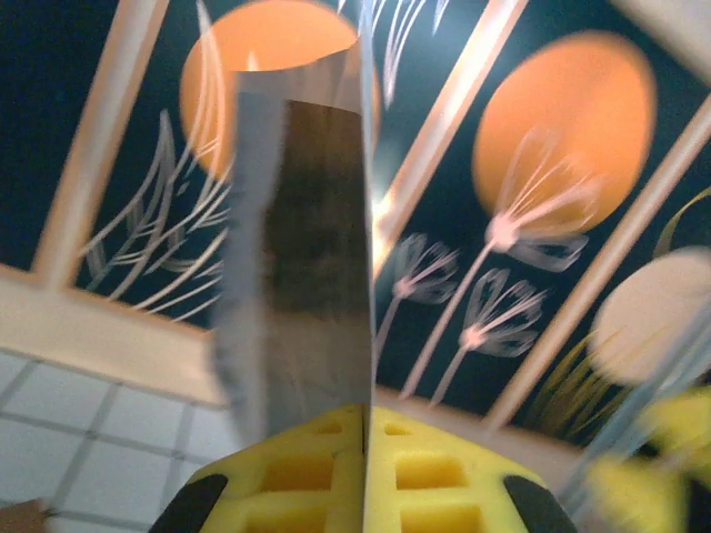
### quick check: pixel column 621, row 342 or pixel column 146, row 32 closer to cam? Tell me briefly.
Pixel column 146, row 32 is in front.

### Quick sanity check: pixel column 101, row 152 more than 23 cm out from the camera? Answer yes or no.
yes

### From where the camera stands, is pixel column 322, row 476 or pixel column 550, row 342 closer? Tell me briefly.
The closer one is pixel column 322, row 476.

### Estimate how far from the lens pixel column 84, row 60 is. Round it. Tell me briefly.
Somewhere near 45 cm.

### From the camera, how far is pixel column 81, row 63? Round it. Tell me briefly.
45 cm, roughly.

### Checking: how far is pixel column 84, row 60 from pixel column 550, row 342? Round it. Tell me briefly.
roughly 74 cm

